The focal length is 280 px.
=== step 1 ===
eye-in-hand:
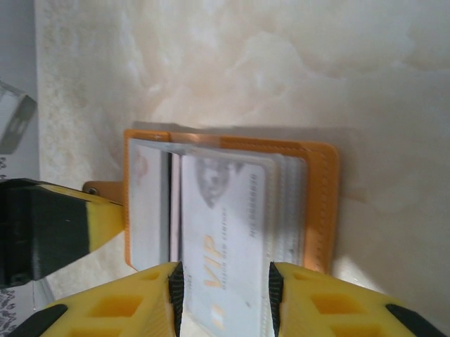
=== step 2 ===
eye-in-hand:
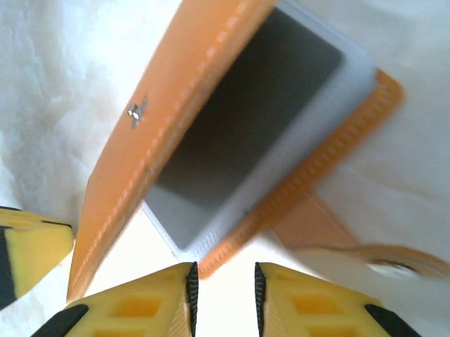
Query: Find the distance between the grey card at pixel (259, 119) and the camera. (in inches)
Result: 4.1 inches, roughly.
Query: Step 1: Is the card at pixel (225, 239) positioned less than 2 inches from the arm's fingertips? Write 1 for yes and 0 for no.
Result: 1
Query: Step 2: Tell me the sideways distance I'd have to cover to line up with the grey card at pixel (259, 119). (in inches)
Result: It comes to 0.5 inches to the right.
